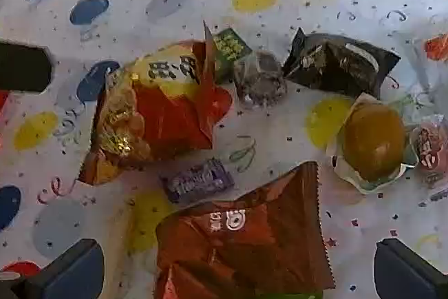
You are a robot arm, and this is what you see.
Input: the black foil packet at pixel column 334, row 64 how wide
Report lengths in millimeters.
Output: 38 mm
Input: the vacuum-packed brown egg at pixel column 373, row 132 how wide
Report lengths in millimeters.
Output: 36 mm
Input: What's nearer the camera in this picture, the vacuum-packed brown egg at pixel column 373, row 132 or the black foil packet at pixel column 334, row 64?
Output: the vacuum-packed brown egg
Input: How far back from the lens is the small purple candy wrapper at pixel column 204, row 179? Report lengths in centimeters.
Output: 31.3 cm
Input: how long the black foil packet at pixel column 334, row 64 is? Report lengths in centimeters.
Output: 6.8 cm
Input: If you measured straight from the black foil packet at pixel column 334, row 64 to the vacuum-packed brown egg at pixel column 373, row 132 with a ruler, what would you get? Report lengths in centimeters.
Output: 6.7 cm
